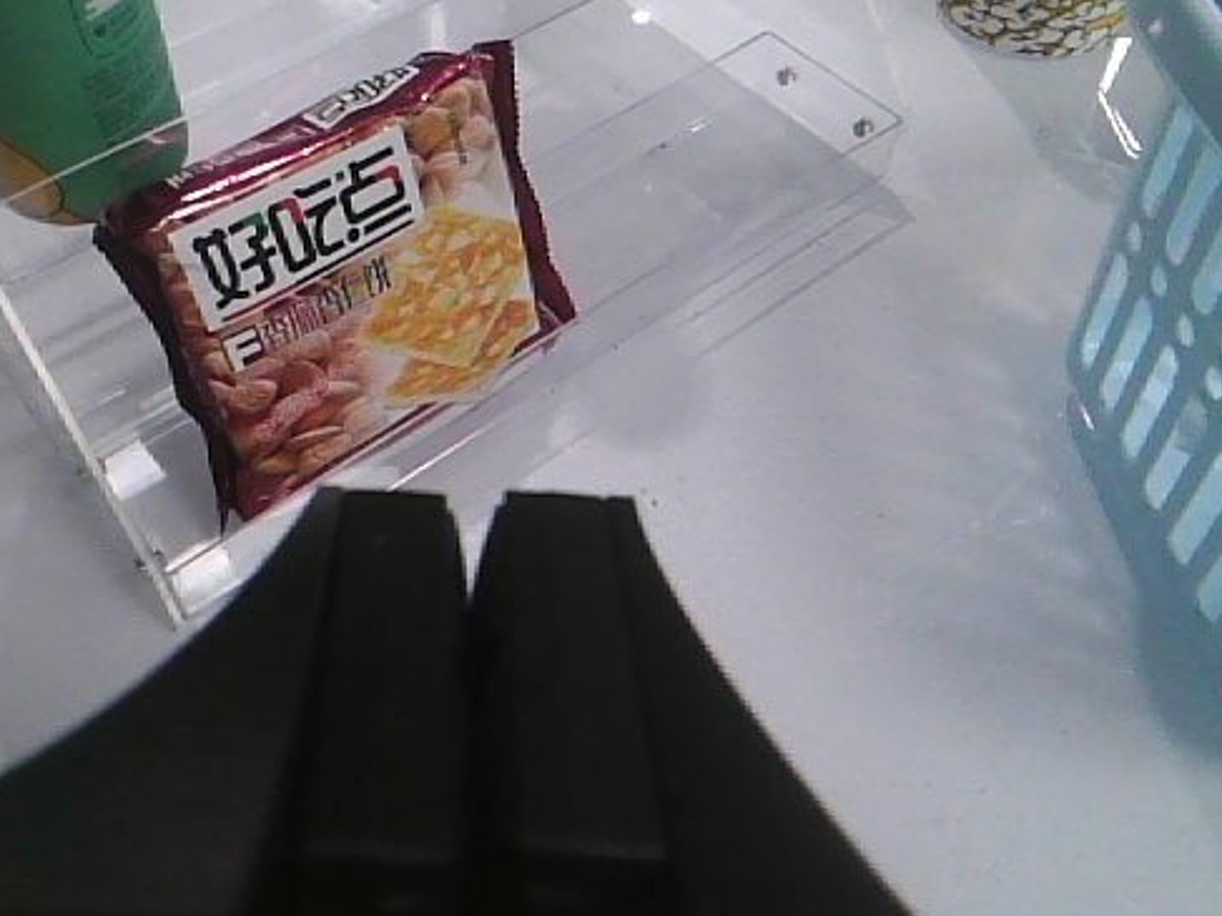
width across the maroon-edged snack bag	14 centimeters.
